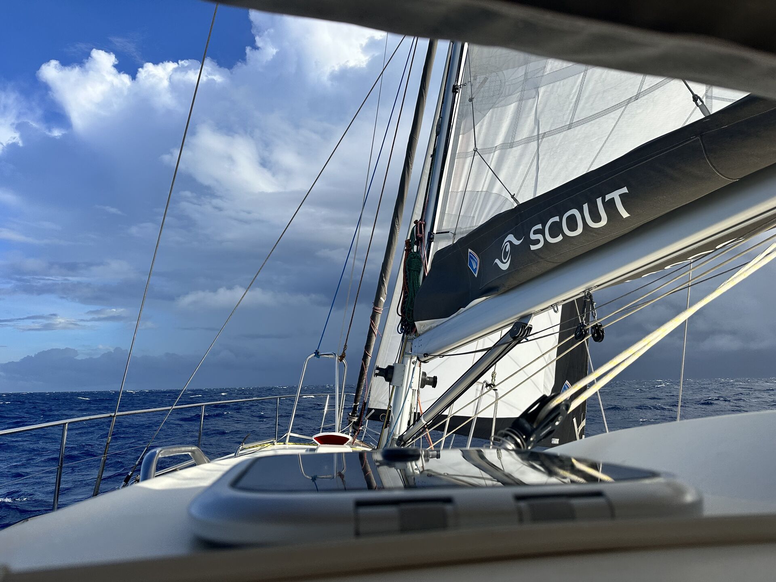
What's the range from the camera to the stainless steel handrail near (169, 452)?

I'd say 319 cm.

